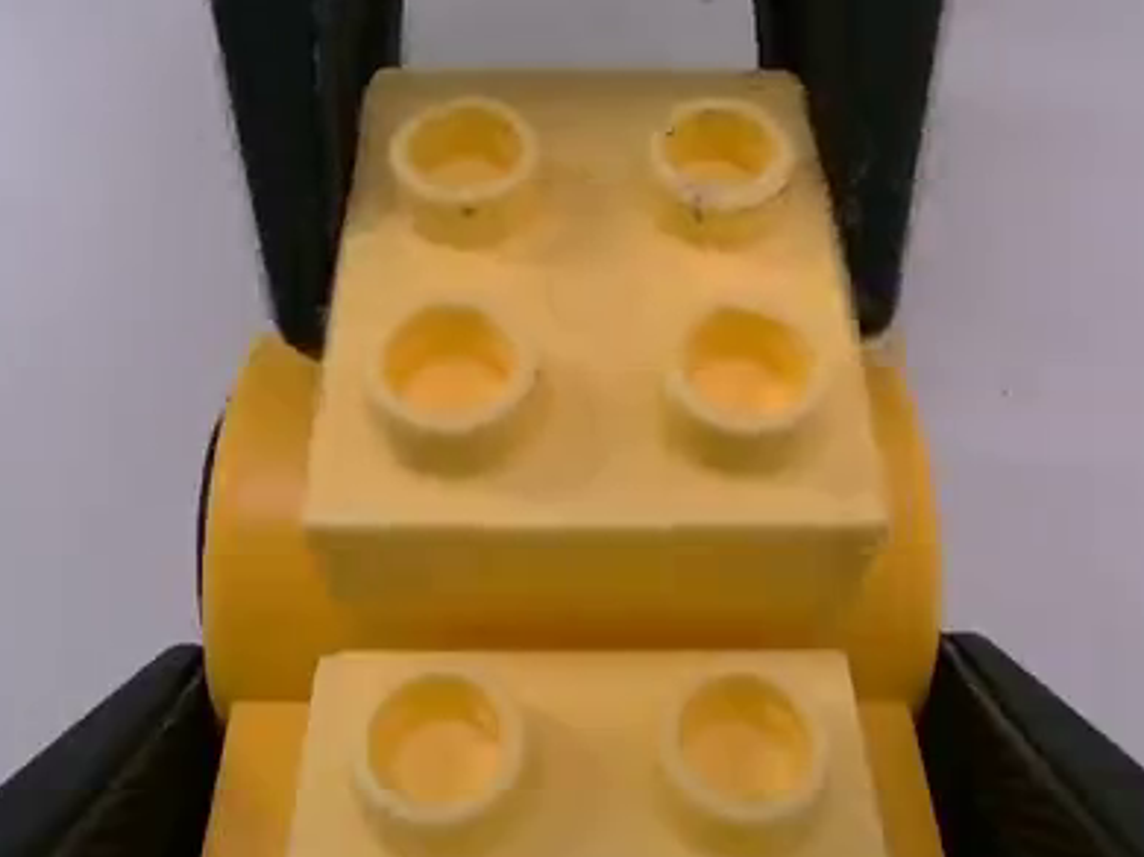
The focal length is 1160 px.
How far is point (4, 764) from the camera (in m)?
0.103
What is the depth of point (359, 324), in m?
0.072
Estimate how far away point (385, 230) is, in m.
0.076
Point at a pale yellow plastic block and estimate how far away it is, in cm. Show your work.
Position in the image: (508, 814)
Edges: (294, 814), (875, 814)
Size in pixels = 875 − 294 = 581 px
Actual size ≈ 3.0 cm
Depth = focal length × actual size ÷ size in pixels = 1160 × 3.0 ÷ 581 = 6.0 cm
